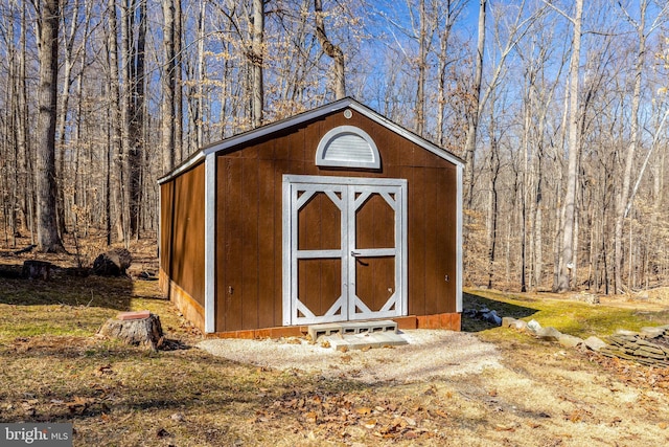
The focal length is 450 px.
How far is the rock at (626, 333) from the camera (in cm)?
767.6
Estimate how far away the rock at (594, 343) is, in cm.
718.0
